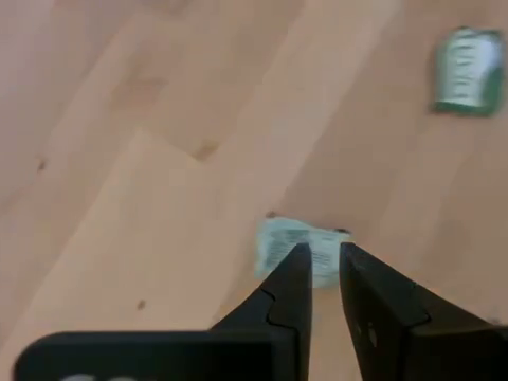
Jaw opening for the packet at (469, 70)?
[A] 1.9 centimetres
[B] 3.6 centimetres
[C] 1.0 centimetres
B

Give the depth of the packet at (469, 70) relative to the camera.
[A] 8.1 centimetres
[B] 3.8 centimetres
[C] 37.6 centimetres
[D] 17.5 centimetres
D

